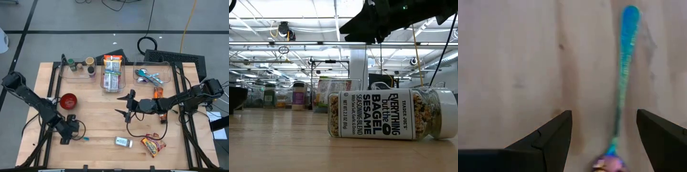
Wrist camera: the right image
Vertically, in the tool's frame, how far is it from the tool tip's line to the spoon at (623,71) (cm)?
Around 2.4 centimetres up, I think.
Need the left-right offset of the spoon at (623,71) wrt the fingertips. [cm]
My estimate is 1.8 centimetres right.
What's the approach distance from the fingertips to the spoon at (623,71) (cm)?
2.8 centimetres from the fingertips.
